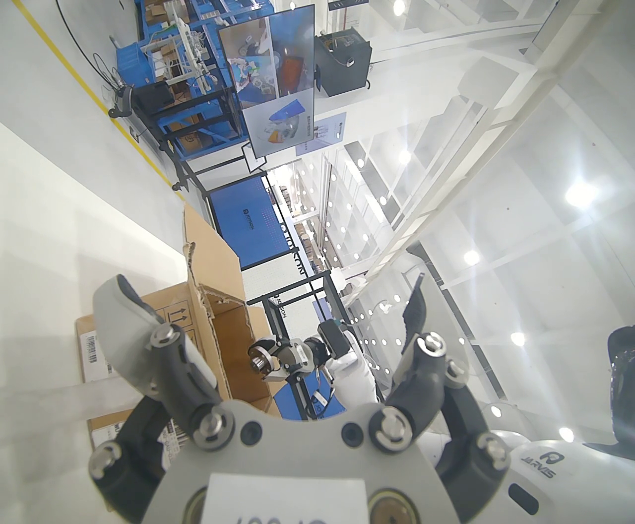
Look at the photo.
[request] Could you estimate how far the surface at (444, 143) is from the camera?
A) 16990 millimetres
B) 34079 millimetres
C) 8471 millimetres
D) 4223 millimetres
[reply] D) 4223 millimetres
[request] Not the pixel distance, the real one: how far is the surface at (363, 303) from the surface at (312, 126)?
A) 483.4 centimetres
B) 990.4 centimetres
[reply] A) 483.4 centimetres
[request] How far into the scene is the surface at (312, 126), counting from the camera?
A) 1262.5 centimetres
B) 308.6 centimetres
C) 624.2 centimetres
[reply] B) 308.6 centimetres
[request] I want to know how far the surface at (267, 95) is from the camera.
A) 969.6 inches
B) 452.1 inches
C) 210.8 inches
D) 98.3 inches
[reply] D) 98.3 inches
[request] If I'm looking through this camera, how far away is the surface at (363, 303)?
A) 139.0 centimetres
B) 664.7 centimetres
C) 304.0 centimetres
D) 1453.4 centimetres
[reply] B) 664.7 centimetres
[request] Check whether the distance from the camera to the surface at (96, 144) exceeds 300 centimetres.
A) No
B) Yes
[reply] A) No
